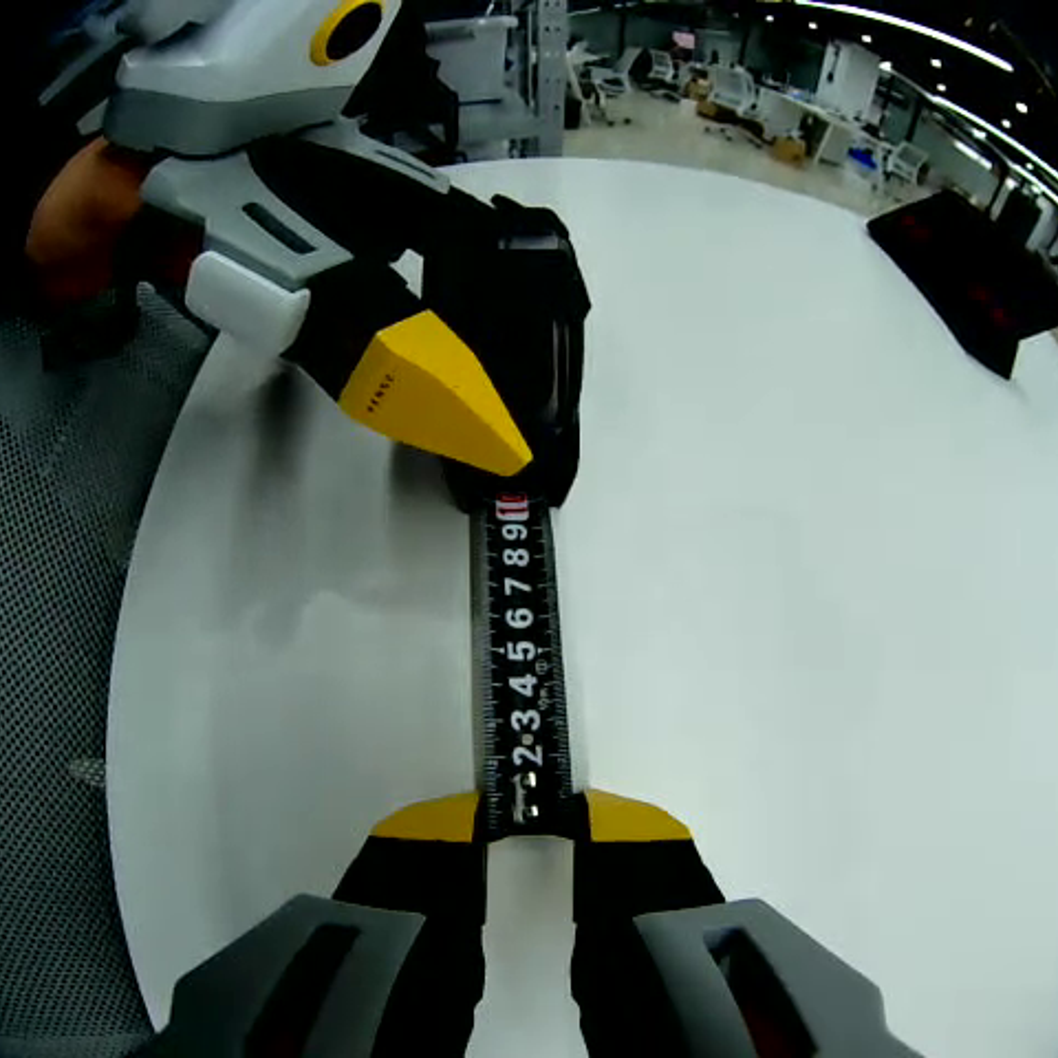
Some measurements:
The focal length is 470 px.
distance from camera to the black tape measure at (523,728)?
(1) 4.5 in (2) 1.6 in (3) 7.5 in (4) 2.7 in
(1) 4.5 in
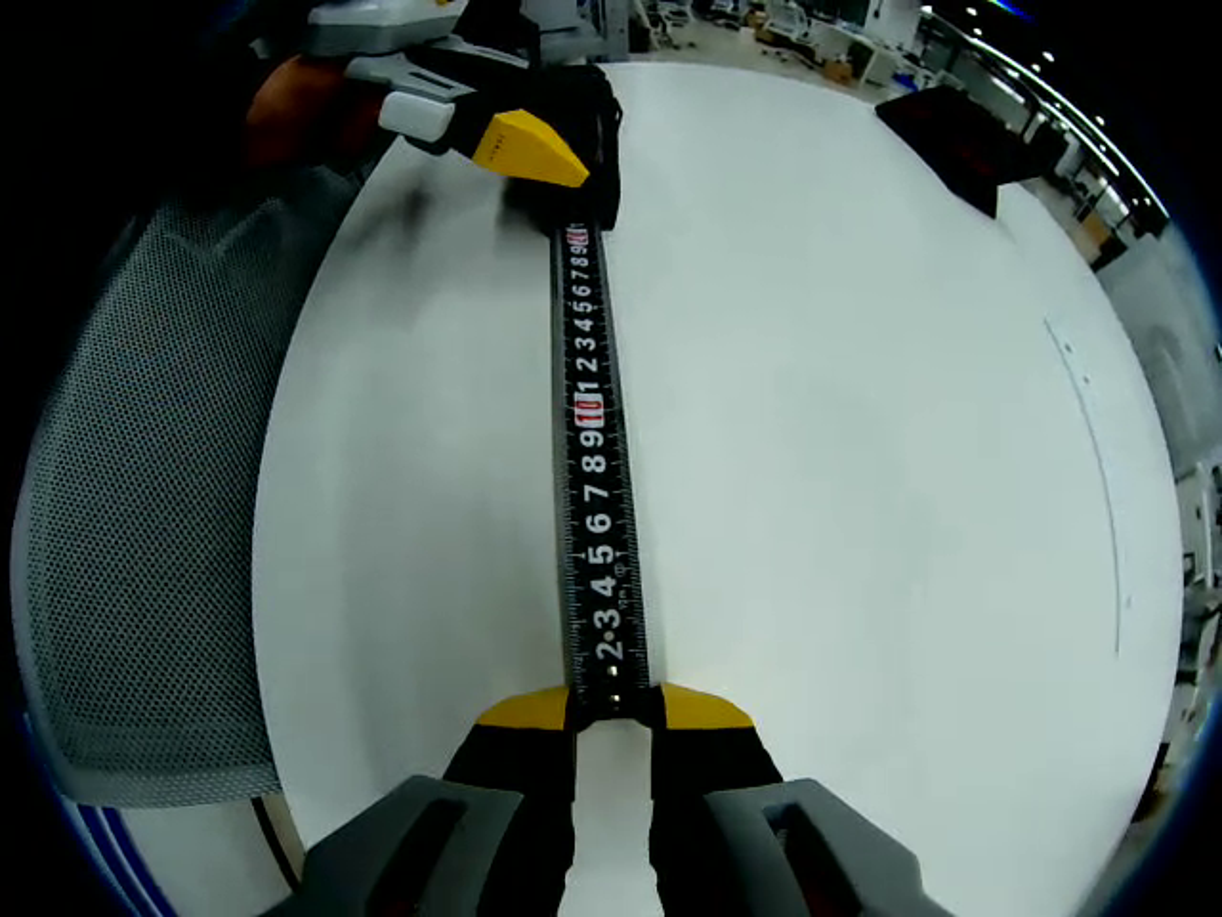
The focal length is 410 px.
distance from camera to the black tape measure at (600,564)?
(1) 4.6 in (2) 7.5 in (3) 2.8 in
(1) 4.6 in
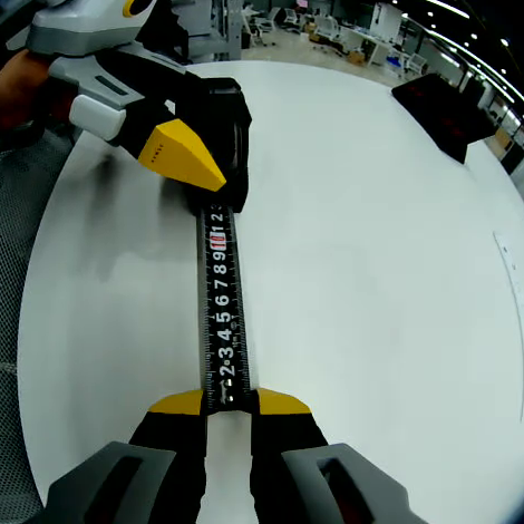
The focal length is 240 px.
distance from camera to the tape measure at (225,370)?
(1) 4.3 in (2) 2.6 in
(1) 4.3 in
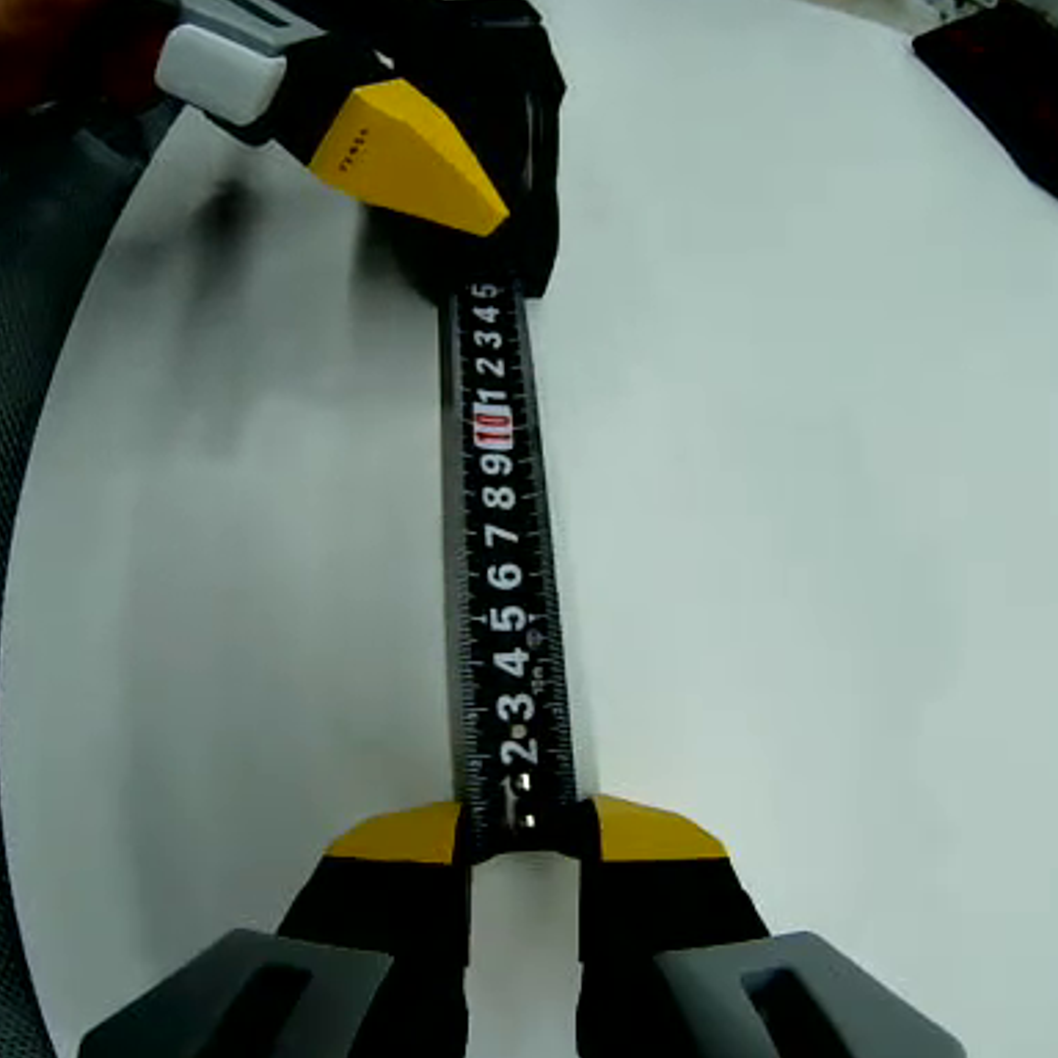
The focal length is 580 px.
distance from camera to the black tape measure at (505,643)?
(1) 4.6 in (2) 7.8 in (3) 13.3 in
(1) 4.6 in
